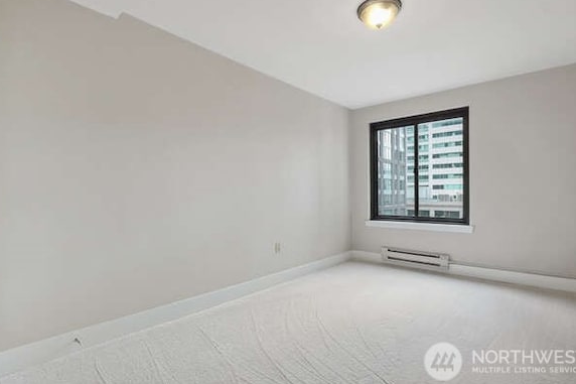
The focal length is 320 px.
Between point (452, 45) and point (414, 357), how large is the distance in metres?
2.69

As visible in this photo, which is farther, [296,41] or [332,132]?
[332,132]

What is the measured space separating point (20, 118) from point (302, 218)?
2.97 m

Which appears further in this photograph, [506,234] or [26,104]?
[506,234]

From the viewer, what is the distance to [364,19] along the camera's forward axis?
2432mm

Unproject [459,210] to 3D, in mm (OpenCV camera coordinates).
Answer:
(2295, 242, 4252)

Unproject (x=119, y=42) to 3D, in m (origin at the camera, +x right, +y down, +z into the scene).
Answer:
(-1.31, -1.16, 2.51)

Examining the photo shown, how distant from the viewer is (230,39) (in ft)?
9.44

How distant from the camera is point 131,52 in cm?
257

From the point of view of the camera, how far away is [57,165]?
7.24 feet

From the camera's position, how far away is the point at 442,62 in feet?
11.0

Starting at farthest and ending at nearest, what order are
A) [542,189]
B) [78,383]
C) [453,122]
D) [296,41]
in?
[453,122] → [542,189] → [296,41] → [78,383]

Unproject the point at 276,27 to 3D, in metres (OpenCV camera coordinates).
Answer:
(-0.10, -1.36, 2.65)

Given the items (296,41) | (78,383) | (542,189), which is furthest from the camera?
(542,189)

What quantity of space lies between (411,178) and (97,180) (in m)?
3.98

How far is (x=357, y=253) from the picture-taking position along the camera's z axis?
5057mm

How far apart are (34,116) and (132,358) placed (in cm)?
172

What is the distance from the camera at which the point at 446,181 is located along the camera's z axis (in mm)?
4363

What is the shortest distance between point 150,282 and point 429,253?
3.47 m

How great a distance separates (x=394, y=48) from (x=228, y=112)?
1.73 metres

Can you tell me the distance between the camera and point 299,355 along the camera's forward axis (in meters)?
2.17

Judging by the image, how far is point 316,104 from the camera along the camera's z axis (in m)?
4.52

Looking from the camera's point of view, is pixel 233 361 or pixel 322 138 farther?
pixel 322 138
